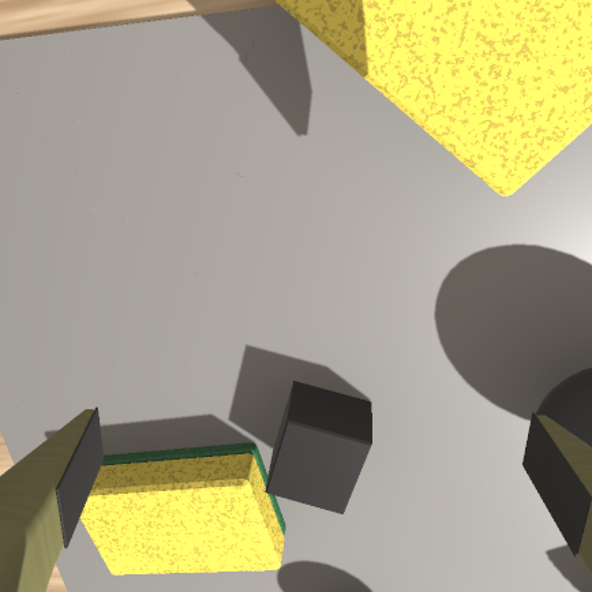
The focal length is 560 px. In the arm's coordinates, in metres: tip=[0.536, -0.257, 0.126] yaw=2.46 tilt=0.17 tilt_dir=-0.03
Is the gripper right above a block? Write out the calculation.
Block: pixel (319, 448)
Spot straight below the gripper: (331, 270)
Error right in the picture ~ 0.000 m
Error up in the picture ~ -0.068 m
Picture right, in the arm's axes = (cos(yaw), sin(yaw)) = (cos(2.46), sin(2.46)) = (-0.777, 0.630)
Picture up, in the arm's axes = (-sin(yaw), cos(yaw)) = (-0.630, -0.777)
Move = error right * picture right + error up * picture up = 0.000 * (-0.777, 0.630) + (-0.068) * (-0.630, -0.777) = (0.043, 0.053) m
Target = tip + move = (0.536, -0.257) + (0.043, 0.053) = (0.579, -0.204) m
Distance to move = sqrt(0.043**2 + 0.053**2) = 0.068 m
Lined up (within 0.02 m)? 0.068 >= 0.02, so no
